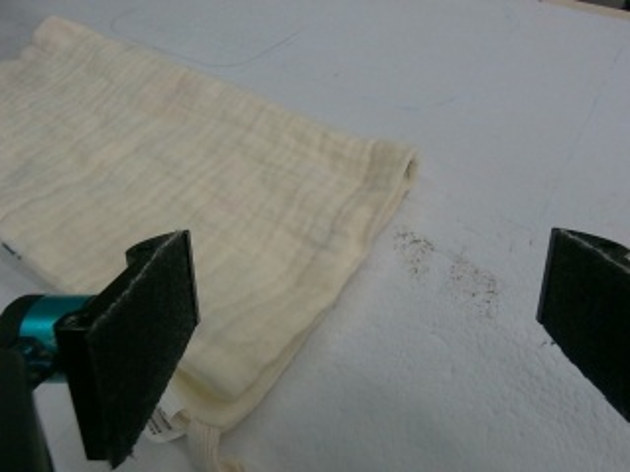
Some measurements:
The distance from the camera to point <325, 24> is 32.6cm.
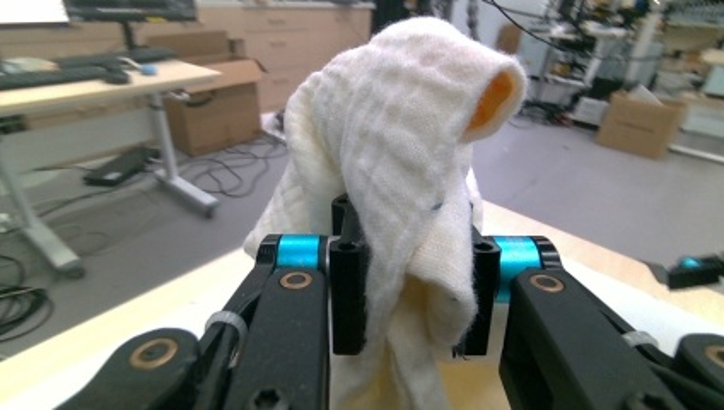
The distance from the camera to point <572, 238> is 58.4cm.
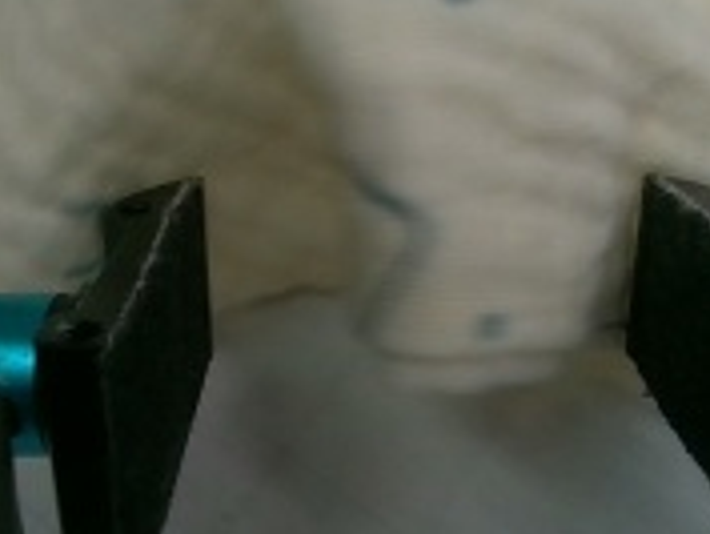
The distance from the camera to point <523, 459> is 11.2cm.
